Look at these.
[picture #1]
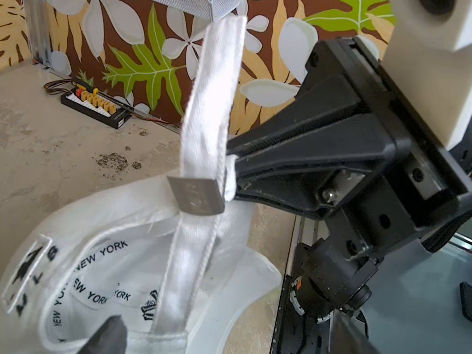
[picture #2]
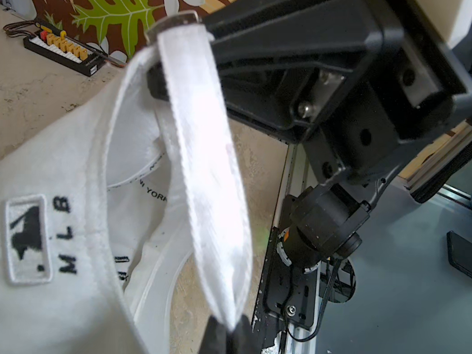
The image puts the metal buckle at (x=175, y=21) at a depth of 103 mm.
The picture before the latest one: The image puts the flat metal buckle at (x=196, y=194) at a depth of 113 mm.
